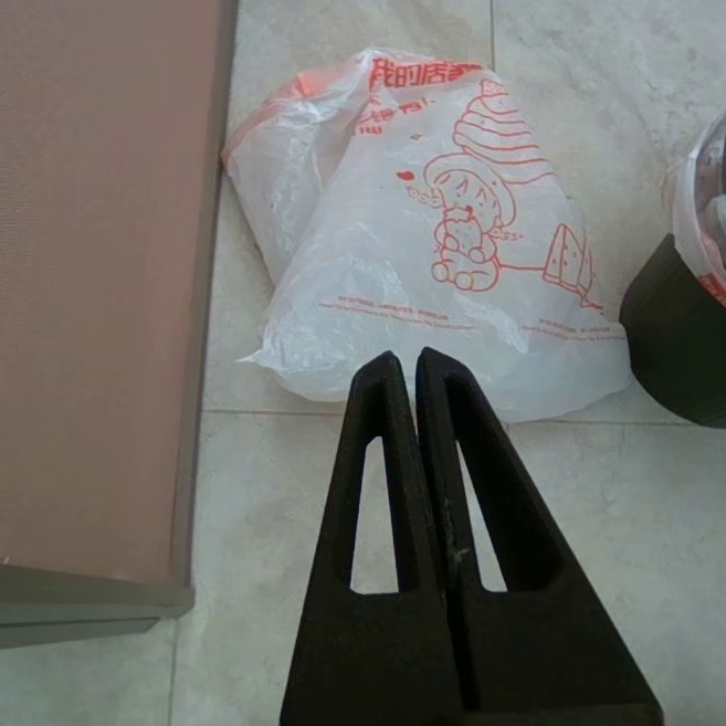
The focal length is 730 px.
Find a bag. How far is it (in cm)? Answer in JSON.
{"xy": [417, 228], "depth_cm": 62.8}
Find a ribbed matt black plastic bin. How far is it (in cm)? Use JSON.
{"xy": [711, 371], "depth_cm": 60.5}
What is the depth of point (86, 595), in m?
0.378
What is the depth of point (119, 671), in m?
0.634
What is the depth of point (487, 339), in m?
0.615
